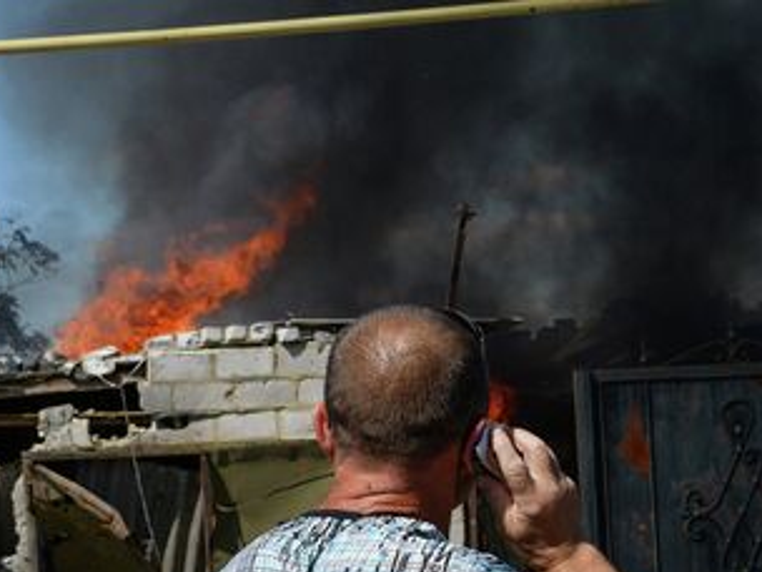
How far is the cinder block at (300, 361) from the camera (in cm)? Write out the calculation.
Edge pixels: (277, 357), (328, 357)
True size ≈ 34.8 cm
Size in the image = 328 - 277 = 51 px
Focal length ≈ 1740 px
Depth = focal length · true size / size in the image = 1740 · 34.8 / 51 = 1187.3 cm
